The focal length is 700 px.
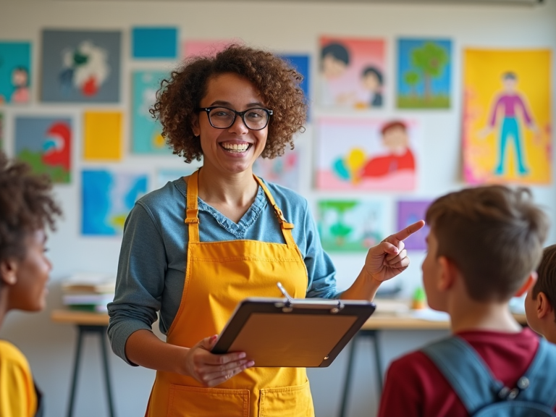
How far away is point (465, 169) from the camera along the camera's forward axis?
12.5ft

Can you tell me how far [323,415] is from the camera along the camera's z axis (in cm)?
391

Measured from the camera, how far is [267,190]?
1879 mm

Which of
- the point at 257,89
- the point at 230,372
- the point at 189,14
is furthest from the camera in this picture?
the point at 189,14

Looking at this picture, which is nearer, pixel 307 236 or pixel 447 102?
pixel 307 236

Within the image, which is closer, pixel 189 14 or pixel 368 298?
pixel 368 298

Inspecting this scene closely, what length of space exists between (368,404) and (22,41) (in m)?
2.73

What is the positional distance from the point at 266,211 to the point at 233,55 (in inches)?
16.5

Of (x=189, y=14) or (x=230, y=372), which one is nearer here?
(x=230, y=372)

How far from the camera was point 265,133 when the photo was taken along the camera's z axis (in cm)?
183

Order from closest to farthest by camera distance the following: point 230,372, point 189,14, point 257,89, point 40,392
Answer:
point 40,392, point 230,372, point 257,89, point 189,14

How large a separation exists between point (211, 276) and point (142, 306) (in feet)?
0.59

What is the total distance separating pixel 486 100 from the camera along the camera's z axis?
3.83m

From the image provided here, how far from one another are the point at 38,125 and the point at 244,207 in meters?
2.28

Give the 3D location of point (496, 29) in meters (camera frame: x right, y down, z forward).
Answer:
(1.19, -0.98, 3.84)

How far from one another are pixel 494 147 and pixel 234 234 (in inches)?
96.8

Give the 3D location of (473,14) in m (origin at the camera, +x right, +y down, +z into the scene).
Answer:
(1.06, -1.06, 3.83)

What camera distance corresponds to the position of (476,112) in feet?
12.6

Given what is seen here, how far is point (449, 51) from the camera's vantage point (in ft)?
12.5

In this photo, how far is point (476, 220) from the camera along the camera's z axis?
1.23 m

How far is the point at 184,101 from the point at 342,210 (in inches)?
81.6

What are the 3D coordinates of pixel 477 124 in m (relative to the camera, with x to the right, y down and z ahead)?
(1.08, -0.45, 3.83)

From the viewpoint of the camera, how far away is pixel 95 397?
3797 mm
